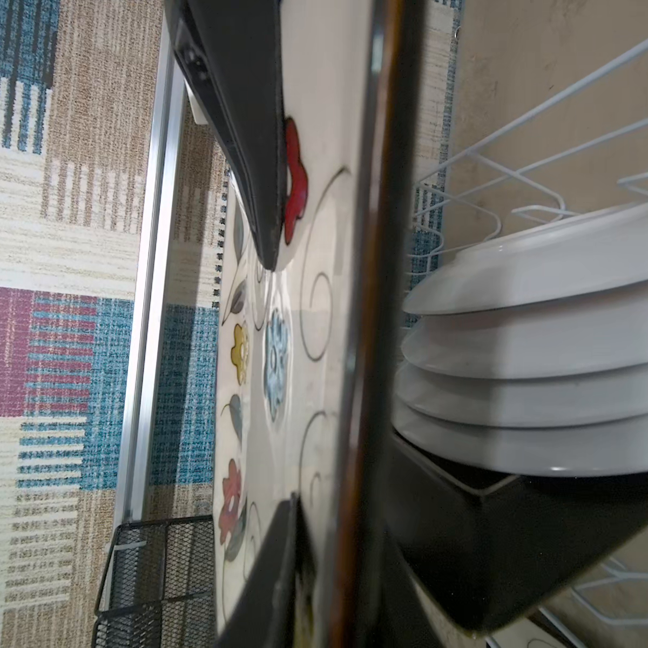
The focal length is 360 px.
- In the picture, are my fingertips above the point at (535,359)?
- No.
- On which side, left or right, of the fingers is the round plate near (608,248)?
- Right, that's it.
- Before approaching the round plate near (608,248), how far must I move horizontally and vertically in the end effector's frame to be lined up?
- Move 11.6 cm to the right and 4.4 cm up.
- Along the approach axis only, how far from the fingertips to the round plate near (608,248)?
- Approx. 8.1 cm.
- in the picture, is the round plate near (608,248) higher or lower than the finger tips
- In the picture, the round plate near (608,248) appears higher than the finger tips.
